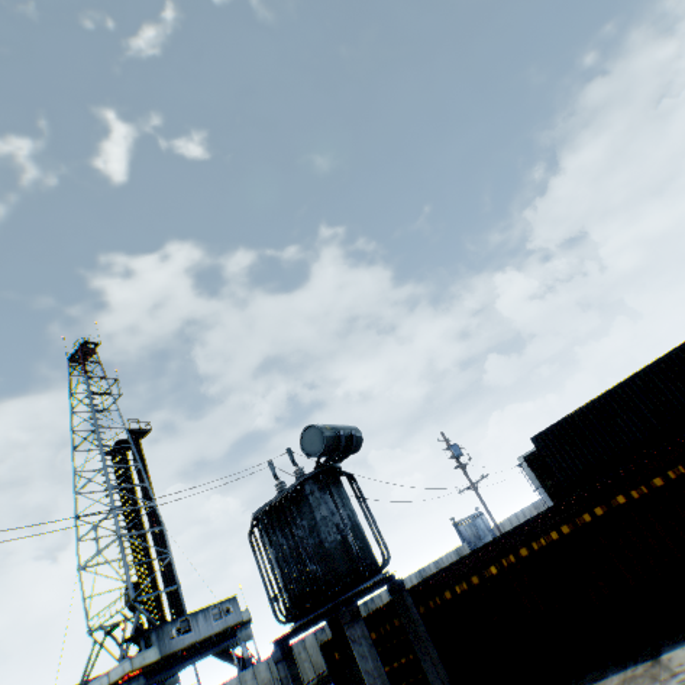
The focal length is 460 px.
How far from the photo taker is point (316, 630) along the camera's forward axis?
115 ft

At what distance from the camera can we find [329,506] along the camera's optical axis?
11.5 metres

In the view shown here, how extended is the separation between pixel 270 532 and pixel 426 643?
15.1 ft

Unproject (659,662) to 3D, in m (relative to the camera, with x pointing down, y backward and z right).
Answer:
(6.15, -8.65, 6.07)

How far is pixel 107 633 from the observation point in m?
35.8

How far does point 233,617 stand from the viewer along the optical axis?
3501 cm

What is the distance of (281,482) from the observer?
42.1 ft

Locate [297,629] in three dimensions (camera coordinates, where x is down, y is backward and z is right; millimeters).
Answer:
(6508, -10701, -954)

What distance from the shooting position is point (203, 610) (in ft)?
111

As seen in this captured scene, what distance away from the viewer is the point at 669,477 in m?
9.95

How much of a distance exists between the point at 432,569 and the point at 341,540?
46521 mm

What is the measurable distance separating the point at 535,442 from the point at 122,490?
37352mm

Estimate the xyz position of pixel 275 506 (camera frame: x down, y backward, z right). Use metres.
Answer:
(4.25, -12.09, -1.64)

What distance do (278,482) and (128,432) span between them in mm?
36397

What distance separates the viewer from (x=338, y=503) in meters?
11.6

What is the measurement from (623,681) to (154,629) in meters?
30.2

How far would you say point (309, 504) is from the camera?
1171 centimetres

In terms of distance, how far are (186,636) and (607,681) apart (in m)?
30.2
